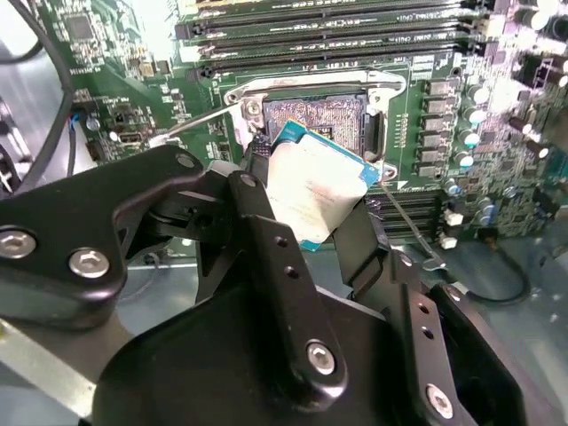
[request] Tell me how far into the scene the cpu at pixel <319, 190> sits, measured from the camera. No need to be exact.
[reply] about 6 inches
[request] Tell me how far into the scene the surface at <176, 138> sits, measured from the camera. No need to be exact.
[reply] about 9 inches
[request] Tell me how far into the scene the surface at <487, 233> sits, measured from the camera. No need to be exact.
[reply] about 10 inches
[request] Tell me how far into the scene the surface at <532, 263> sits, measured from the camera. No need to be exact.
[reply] about 9 inches
